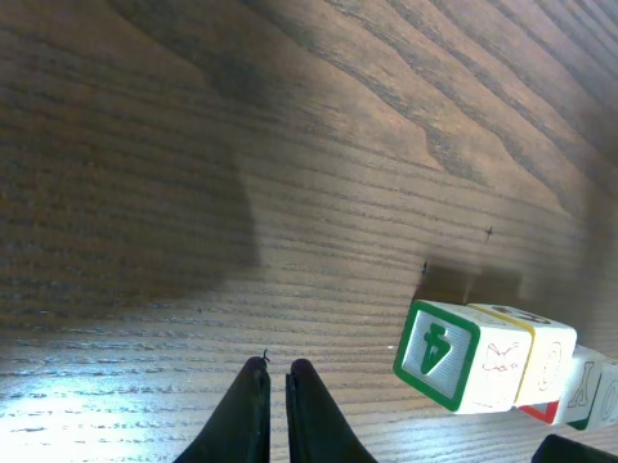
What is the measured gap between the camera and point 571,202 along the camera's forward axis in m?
0.209

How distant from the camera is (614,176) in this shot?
0.752ft

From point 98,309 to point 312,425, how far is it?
6.2cm

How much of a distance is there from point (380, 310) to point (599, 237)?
0.154 metres

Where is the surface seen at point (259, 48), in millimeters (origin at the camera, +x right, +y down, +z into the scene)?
(-13, -48, 109)

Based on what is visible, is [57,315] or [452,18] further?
[452,18]

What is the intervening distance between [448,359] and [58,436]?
0.377ft

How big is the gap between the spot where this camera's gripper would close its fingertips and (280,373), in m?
0.037

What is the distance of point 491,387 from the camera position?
140 mm

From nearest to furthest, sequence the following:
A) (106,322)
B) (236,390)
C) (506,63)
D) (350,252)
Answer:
(236,390), (106,322), (350,252), (506,63)

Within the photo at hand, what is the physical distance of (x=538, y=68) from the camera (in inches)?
6.95

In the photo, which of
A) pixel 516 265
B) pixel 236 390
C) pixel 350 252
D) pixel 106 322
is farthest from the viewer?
pixel 516 265

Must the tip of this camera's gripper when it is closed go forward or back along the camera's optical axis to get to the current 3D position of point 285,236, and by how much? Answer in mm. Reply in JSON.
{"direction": "forward", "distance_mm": 28}

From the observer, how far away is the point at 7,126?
3.19 inches

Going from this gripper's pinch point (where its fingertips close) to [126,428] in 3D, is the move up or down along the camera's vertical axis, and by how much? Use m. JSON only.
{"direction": "down", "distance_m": 0.018}

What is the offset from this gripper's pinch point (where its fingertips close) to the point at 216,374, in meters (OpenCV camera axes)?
(-0.018, 0.007, 0.023)

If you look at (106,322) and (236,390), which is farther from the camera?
(106,322)

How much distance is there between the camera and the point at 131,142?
0.095m

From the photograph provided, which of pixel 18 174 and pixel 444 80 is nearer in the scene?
pixel 18 174

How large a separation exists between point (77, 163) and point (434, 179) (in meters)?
0.116

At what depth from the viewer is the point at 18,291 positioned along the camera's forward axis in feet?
0.285

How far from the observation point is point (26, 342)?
0.293 ft

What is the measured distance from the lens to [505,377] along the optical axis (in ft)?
0.472

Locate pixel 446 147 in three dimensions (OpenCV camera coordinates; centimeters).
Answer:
(4.9, -3.0, 15.4)

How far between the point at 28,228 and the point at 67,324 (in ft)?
0.079

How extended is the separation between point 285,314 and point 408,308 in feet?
0.176

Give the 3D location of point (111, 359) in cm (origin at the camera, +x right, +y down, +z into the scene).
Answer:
(-4.9, 3.2, 10.1)
